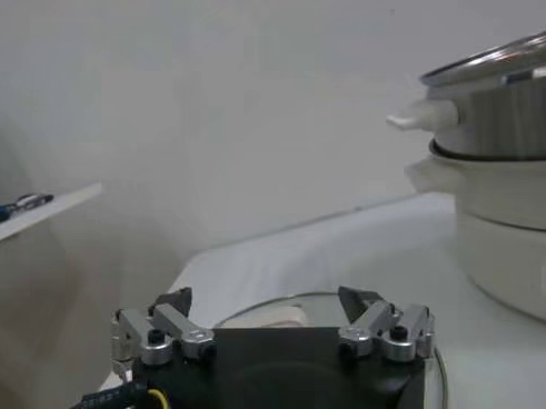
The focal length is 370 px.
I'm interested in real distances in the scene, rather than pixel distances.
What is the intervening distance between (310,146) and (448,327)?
0.428m

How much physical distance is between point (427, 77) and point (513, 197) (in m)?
0.137

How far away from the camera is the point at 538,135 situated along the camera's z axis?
262mm

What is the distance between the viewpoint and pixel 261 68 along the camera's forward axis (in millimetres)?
671

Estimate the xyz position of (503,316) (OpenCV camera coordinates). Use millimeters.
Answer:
(208, 101, 343)

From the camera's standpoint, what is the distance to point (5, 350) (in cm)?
92.2

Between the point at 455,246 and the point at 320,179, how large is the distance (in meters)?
0.289

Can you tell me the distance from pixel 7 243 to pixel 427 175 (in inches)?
36.37

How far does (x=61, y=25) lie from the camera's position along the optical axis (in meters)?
0.681

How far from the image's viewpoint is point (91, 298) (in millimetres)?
847

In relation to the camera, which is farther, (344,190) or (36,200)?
(344,190)

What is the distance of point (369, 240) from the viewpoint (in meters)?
0.582

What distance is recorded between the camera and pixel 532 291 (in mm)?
312

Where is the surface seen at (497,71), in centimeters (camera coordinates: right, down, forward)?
(16.0, -9.5, 27.1)

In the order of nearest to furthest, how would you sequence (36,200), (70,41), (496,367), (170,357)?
(170,357), (496,367), (36,200), (70,41)

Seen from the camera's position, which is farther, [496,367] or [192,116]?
[192,116]

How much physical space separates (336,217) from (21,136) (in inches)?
27.18

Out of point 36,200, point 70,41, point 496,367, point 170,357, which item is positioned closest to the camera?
point 170,357

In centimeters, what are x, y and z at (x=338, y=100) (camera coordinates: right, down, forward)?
(11.8, -18.8, 67.4)

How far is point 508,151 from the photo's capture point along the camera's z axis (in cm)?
28.6

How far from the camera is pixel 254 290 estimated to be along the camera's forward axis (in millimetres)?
539

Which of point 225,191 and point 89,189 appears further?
point 225,191
